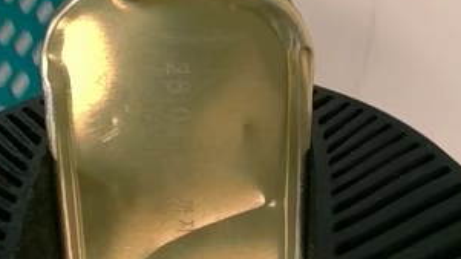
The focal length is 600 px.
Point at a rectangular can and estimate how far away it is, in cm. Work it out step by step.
Location: (178, 57)
Edge pixels: (59, 184), (302, 176)
Size in the image = sqrt((302 - 59)^2 + (184 - 176)^2) = 243 px
Real size ≈ 4.5 cm
Depth = focal length * real size / size in the image = 600 * 4.5 / 243 = 11.1 cm
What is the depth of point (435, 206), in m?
0.094
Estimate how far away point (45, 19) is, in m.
0.547
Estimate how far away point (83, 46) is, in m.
0.104
